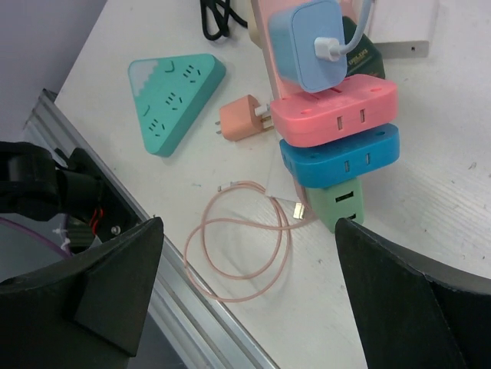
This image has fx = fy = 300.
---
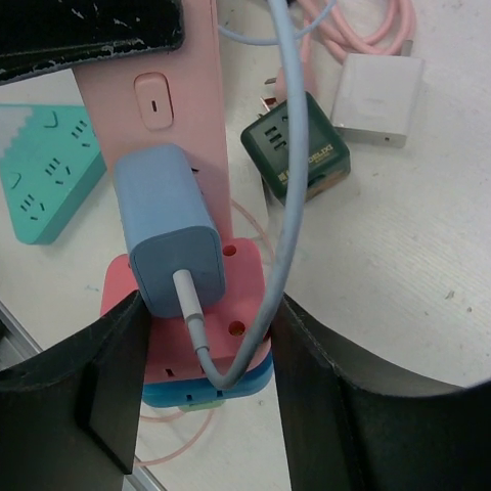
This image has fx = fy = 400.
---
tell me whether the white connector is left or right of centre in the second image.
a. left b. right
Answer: b.
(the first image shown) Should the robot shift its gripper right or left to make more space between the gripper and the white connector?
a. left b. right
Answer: a.
